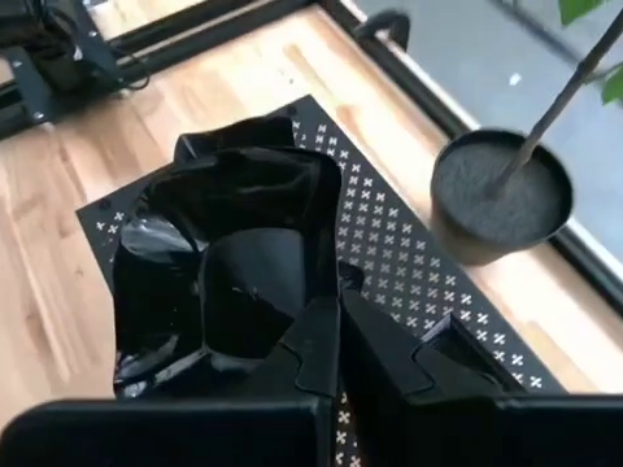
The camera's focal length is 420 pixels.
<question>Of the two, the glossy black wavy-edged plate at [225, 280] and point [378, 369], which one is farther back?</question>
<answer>My answer is the glossy black wavy-edged plate at [225, 280].</answer>
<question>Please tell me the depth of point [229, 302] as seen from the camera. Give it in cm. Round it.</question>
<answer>Its depth is about 16 cm.</answer>
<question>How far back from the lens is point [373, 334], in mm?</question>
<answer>Roughly 78 mm from the viewpoint.</answer>
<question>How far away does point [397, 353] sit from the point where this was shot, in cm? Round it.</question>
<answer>Close to 7 cm.</answer>
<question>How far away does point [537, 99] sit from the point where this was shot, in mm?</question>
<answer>Looks like 1652 mm.</answer>
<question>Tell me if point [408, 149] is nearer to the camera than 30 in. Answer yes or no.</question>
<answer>Yes</answer>
